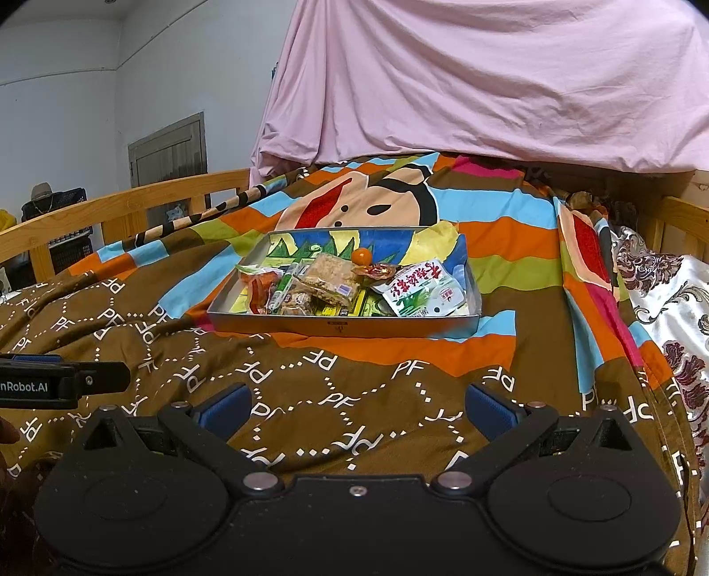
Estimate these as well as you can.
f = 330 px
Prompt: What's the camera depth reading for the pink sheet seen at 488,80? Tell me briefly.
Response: Somewhere near 0.571 metres.

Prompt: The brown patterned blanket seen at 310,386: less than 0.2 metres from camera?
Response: No.

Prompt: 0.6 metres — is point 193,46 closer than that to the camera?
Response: No.

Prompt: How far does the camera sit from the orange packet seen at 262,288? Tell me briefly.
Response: Depth: 0.428 metres.

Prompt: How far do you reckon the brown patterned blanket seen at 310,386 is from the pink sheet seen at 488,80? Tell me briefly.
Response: Best guess: 0.715 metres.

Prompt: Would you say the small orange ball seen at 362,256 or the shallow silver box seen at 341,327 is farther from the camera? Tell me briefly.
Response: the small orange ball

